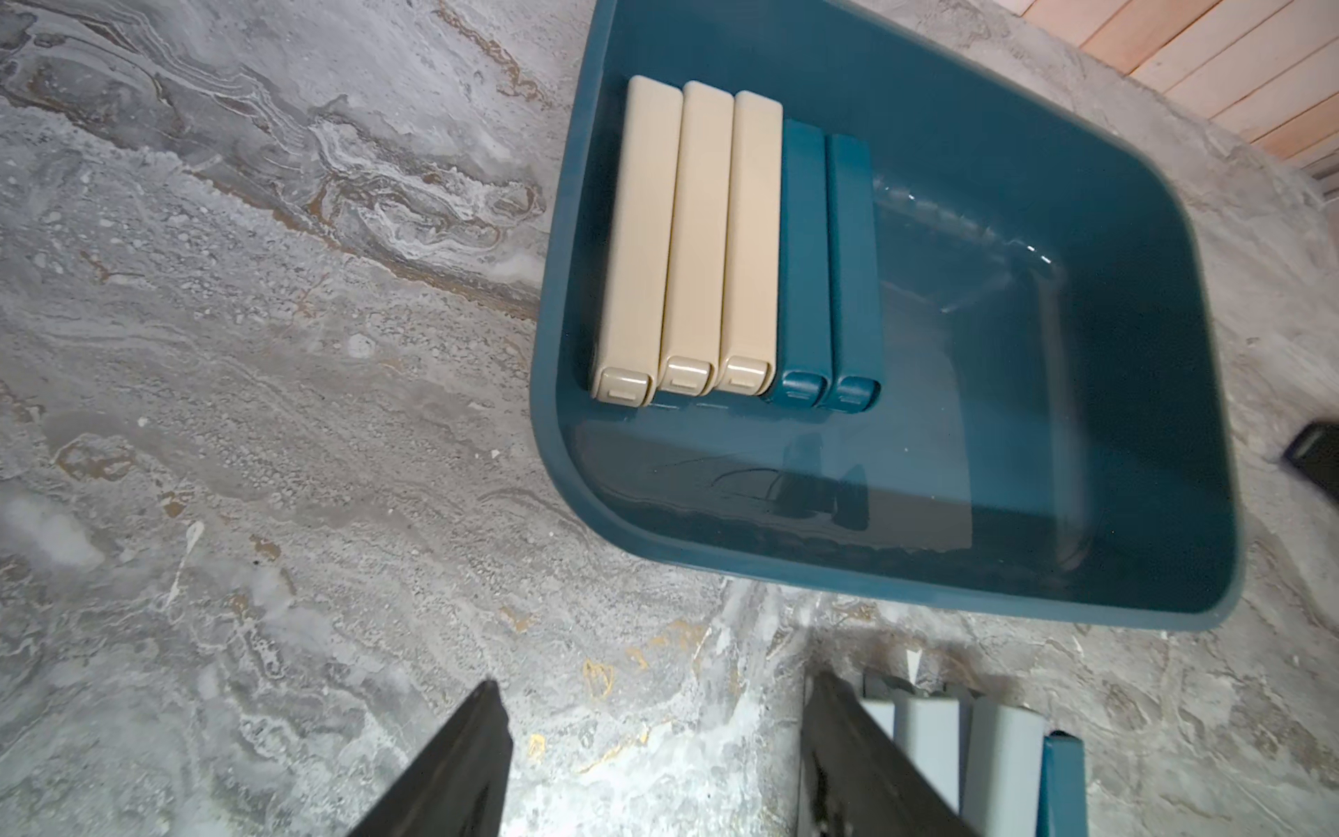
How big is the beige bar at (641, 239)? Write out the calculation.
Real size ≈ 14.2 cm
Edges: (620, 404), (661, 84)
Size in pixels = √((661 − 620)² + (404 − 84)²) = 323 px
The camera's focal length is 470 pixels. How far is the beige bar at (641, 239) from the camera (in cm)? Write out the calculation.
Distance from the camera = focal length × real size / size in pixels = 470 × 14.2 / 323 = 20.7 cm
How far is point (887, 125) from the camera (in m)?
0.255
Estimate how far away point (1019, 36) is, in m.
0.373
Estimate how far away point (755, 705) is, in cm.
21.7
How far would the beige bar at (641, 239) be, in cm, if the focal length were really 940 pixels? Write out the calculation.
Distance from the camera = focal length × real size / size in pixels = 940 × 14.2 / 323 = 41.3 cm
